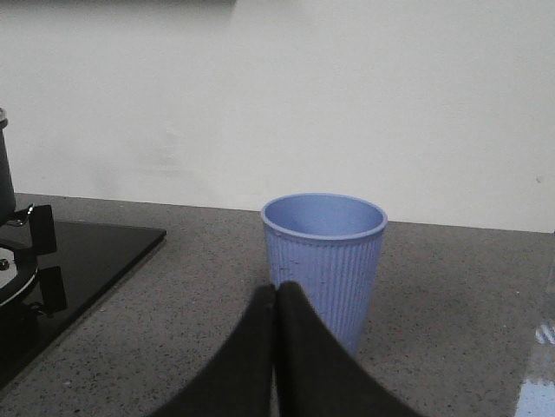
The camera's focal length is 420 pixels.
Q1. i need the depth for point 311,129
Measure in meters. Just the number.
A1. 0.548

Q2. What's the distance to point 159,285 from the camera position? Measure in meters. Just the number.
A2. 0.396

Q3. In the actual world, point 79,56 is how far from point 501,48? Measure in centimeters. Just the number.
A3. 51.6

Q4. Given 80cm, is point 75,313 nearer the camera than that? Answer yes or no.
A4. Yes

